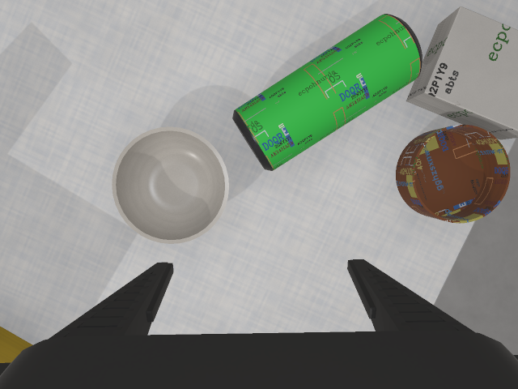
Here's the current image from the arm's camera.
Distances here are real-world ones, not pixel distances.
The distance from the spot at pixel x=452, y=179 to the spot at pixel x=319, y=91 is 14.2 centimeters.
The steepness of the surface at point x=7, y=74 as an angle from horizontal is 0 degrees.
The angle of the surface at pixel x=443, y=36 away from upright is 0 degrees.
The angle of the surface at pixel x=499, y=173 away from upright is 0 degrees.
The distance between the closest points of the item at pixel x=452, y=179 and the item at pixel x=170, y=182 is 13.6 centimeters.
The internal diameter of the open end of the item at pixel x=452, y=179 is 7.0 centimeters.
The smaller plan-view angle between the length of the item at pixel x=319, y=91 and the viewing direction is 61 degrees.
